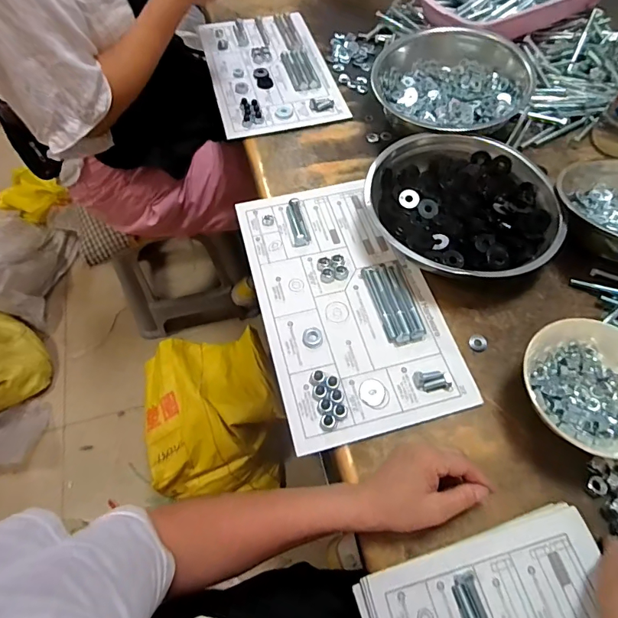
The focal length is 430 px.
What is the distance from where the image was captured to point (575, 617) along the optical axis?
397 millimetres

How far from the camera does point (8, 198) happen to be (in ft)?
5.069

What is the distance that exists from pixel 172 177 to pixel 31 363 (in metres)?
0.827

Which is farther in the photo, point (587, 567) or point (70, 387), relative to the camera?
point (70, 387)

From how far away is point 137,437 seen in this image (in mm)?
1225

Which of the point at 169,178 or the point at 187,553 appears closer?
the point at 187,553

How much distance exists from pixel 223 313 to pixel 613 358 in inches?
41.15

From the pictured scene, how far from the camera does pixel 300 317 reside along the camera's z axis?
56.2 cm

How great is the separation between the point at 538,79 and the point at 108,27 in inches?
28.83

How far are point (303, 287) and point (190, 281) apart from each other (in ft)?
3.383

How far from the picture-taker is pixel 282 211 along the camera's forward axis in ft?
2.139

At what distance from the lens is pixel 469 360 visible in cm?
53.0

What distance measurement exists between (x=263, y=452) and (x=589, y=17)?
3.904 ft

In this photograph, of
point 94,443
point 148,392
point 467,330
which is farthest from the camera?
point 94,443

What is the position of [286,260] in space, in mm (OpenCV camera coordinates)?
(-32, -69, 611)

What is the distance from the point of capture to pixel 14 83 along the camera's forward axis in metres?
0.594

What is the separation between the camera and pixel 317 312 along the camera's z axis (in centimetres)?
56.4

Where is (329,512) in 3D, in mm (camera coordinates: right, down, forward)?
(19, 190, 403)

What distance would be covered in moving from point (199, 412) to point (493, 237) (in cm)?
76.6

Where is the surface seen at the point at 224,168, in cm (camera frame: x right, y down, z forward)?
(-17.2, -28.6, 87.8)

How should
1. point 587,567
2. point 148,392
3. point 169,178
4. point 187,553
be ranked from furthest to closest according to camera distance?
point 148,392, point 169,178, point 587,567, point 187,553

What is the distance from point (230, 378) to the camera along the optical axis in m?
1.128

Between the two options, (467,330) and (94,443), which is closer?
(467,330)
